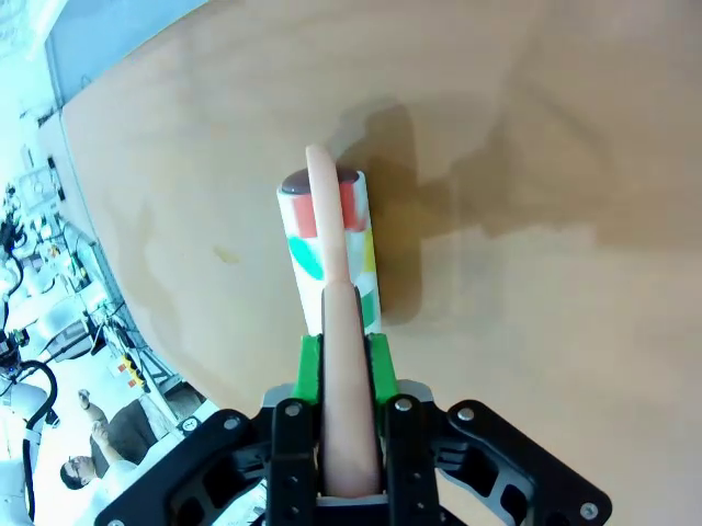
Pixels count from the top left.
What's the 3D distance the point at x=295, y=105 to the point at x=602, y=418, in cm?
26.0 cm
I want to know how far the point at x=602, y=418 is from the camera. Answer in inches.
7.3 in
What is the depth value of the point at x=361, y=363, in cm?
13.1 cm
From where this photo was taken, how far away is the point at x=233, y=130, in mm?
275 mm
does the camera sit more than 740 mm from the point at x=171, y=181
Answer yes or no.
no
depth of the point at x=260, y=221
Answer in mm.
304 mm
